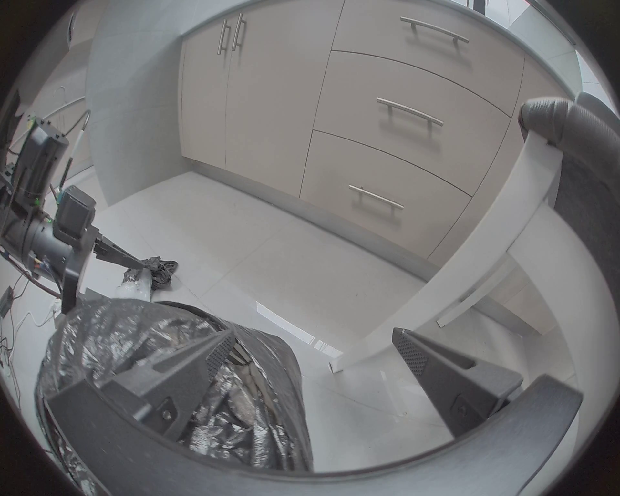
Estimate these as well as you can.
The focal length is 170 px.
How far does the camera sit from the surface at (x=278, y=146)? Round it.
48 cm.
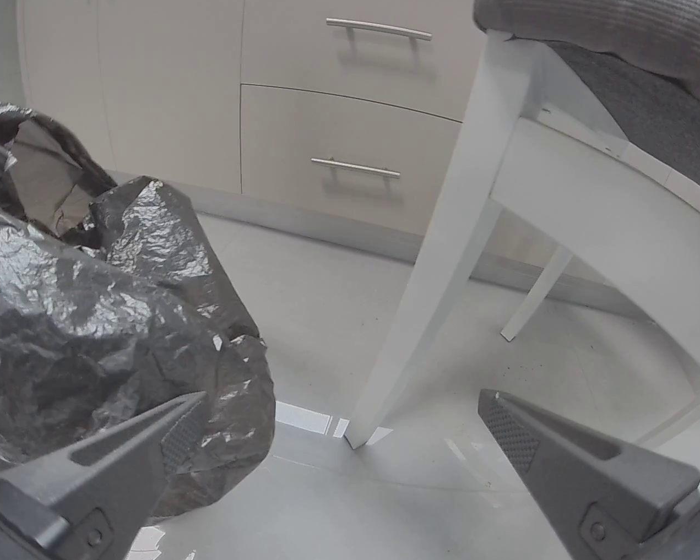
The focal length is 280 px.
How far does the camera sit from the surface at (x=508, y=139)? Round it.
10 cm.
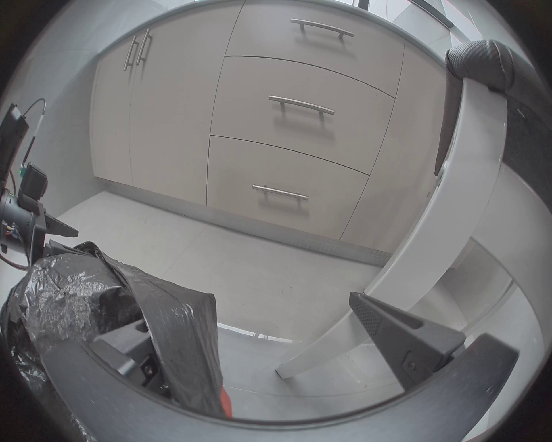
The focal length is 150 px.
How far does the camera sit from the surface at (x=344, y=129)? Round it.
31 cm.
